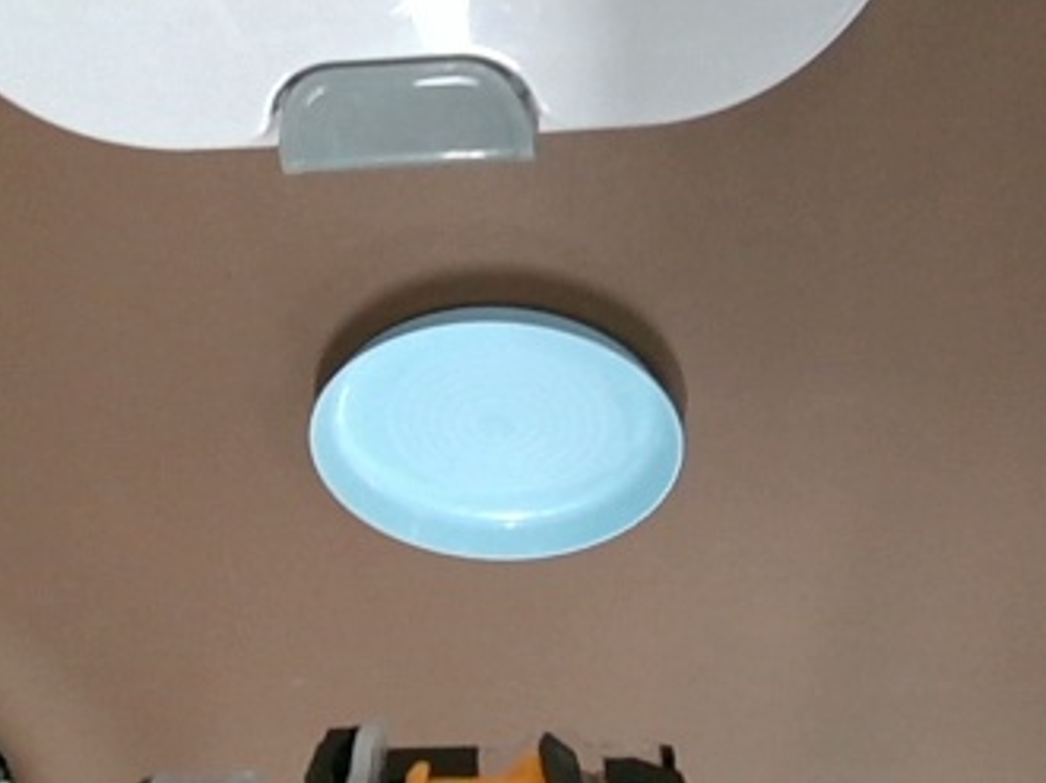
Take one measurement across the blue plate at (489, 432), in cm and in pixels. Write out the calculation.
True span ≈ 18.7 cm
Edge pixels: (312, 434), (683, 434)
Apparent span = 683 − 312 = 371 px
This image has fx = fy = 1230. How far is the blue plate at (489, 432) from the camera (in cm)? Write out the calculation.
Depth = focal length × true span / apparent span = 1230 × 18.7 / 371 = 62.0 cm
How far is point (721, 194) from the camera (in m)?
0.515
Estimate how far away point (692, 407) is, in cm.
61.5
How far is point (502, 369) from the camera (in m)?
0.596
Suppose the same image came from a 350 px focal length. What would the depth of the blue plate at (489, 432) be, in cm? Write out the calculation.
Depth = focal length × true span / apparent span = 350 × 18.7 / 371 = 17.6 cm
